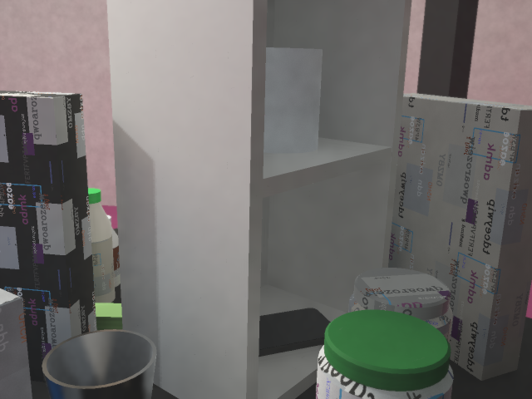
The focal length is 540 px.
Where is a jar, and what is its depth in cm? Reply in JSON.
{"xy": [383, 358], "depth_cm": 32.3}
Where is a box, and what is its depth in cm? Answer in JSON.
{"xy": [469, 219], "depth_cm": 55.2}
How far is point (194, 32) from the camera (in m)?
0.415
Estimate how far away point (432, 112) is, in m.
0.586
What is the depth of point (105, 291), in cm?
69.9
